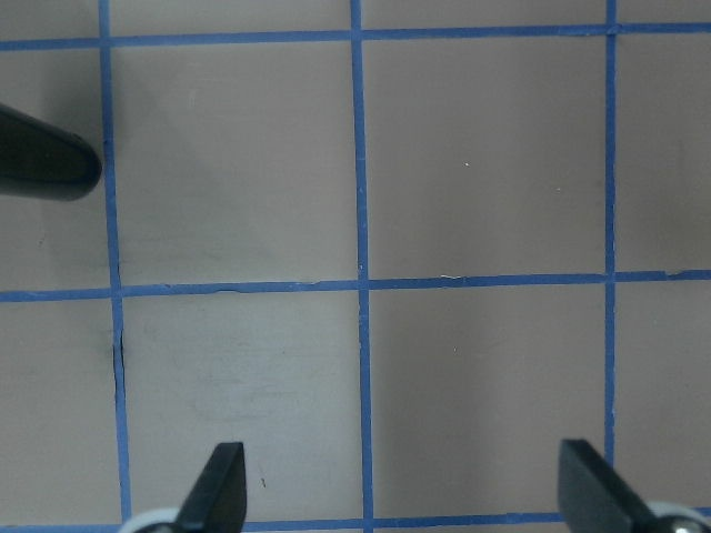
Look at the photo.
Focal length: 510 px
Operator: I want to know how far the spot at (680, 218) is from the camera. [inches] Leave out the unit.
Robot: 20
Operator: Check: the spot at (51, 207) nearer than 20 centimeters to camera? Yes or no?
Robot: No.
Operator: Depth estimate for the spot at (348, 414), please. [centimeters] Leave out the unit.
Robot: 51
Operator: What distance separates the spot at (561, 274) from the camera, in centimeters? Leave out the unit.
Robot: 50
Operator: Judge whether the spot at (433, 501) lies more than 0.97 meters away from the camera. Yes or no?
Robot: No.
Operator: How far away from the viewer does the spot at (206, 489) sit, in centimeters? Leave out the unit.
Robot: 12
